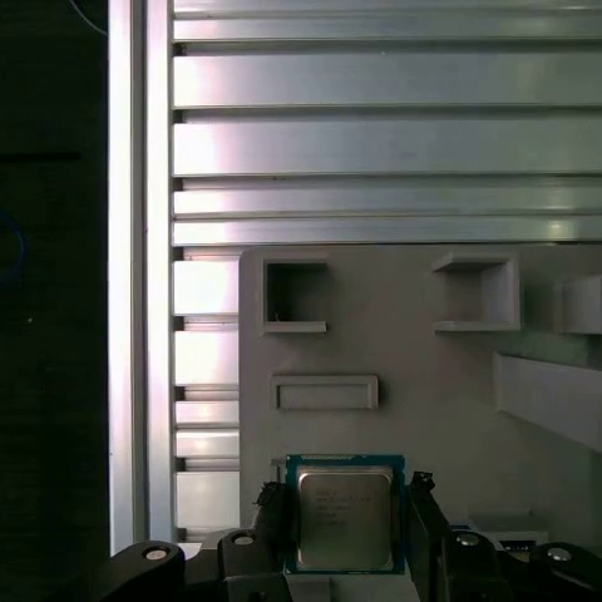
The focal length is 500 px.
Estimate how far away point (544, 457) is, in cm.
27.6
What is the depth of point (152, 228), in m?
0.285
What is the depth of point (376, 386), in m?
0.265
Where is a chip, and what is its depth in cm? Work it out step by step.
Location: (346, 494)
Opposite edges: (345, 457), (345, 572)
Size in pixels = 572 - 457 = 115 px
Actual size ≈ 3.5 cm
Distance = focal length × actual size / size in pixels = 500 × 3.5 / 115 = 15.2 cm
